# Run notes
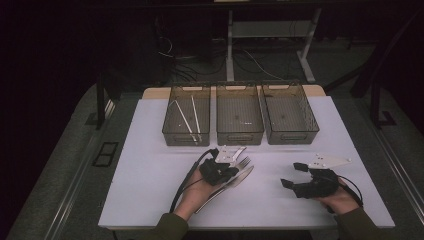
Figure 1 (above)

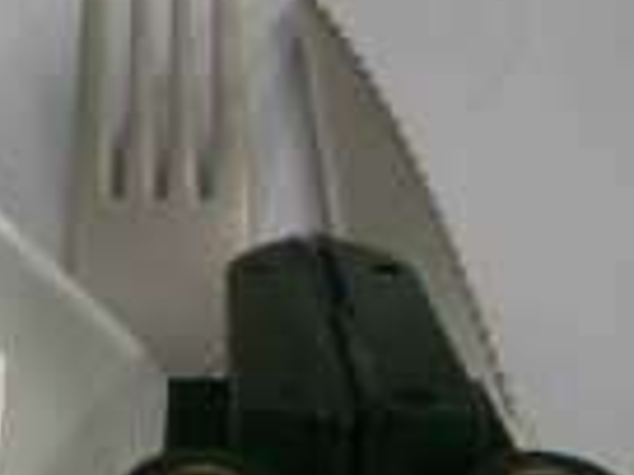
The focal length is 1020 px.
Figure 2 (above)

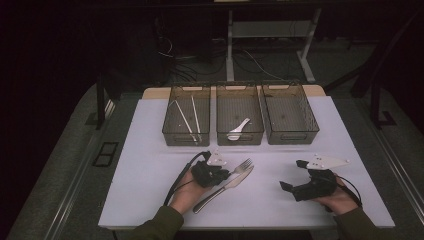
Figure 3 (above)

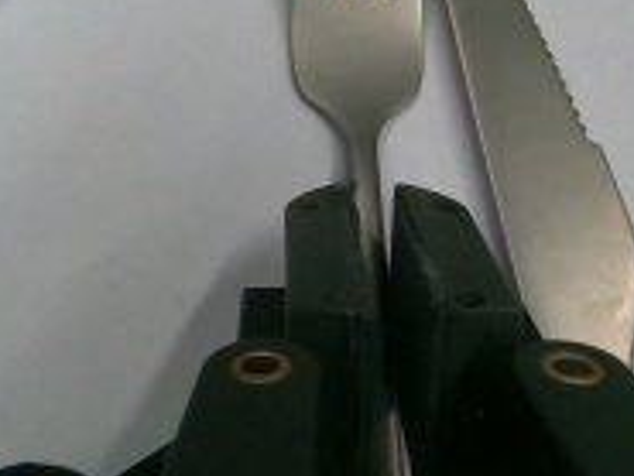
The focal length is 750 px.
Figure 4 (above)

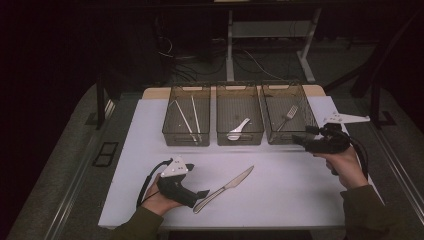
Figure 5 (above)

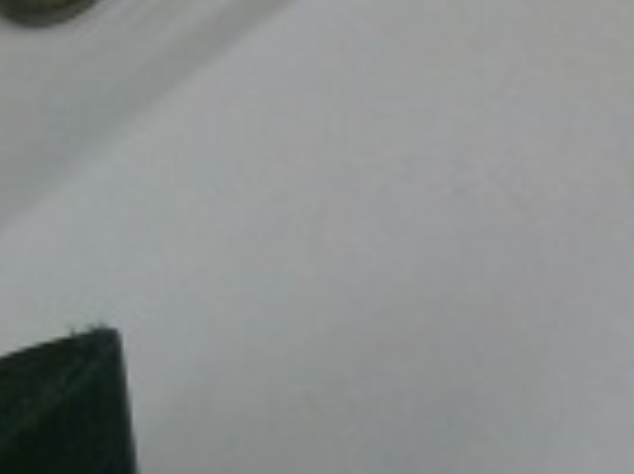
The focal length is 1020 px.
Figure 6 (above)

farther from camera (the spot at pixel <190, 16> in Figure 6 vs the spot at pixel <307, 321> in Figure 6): The spot at pixel <190, 16> in Figure 6
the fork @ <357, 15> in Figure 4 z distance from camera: 0.121 meters
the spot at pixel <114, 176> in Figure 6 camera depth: 0.196 meters
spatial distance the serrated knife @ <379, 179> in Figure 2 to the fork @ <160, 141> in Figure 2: 0.032 meters
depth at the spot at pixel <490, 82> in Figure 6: 0.208 meters
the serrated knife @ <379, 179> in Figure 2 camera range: 0.142 meters
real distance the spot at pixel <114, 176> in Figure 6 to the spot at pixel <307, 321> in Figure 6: 0.049 meters
